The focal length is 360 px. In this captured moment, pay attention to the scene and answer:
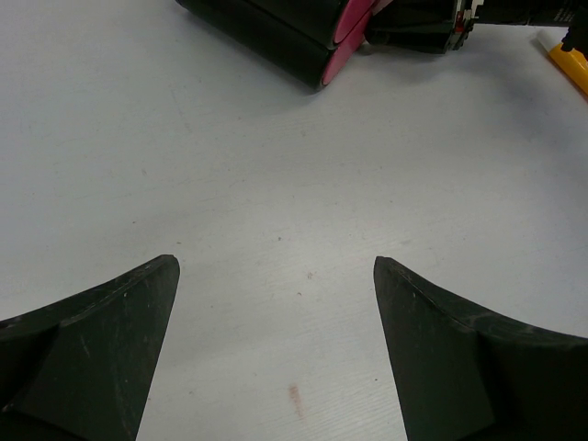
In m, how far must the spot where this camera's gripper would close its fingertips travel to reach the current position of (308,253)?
0.198

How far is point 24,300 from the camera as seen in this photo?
0.312 metres

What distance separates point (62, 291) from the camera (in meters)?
0.317

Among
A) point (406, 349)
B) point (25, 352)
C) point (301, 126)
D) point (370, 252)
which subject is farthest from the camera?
point (301, 126)

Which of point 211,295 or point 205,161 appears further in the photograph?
point 205,161

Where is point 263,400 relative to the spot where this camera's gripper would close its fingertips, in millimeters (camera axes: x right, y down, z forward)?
(-15, 132, 154)

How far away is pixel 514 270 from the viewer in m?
0.357

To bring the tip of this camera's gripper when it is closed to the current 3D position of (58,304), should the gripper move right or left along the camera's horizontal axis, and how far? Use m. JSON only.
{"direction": "left", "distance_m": 0.055}

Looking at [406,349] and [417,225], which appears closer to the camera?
[406,349]

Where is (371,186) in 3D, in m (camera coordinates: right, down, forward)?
(0.087, -0.039, 0.371)

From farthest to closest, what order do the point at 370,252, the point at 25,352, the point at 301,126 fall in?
the point at 301,126
the point at 370,252
the point at 25,352

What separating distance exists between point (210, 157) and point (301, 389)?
0.235m

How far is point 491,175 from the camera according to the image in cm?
38.7

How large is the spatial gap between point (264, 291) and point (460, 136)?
276 millimetres

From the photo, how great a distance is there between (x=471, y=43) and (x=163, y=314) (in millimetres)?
485

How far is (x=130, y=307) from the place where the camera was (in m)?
0.109

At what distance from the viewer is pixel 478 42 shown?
442 millimetres

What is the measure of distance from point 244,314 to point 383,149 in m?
0.223

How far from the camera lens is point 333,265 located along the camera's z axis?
34.4 cm

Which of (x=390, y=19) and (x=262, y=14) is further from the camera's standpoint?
(x=390, y=19)

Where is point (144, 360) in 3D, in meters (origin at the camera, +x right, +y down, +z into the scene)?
(-0.047, 0.045, 0.119)

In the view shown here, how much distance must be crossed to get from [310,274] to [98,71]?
12.32 inches

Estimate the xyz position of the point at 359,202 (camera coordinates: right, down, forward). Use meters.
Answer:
(0.073, -0.022, 0.365)

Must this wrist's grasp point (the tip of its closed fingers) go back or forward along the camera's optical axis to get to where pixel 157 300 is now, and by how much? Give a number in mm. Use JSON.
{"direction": "back", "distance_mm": 20}

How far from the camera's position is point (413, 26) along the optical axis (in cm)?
36.5

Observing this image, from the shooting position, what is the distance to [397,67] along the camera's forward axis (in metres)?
0.420

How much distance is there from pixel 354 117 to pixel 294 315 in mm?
221
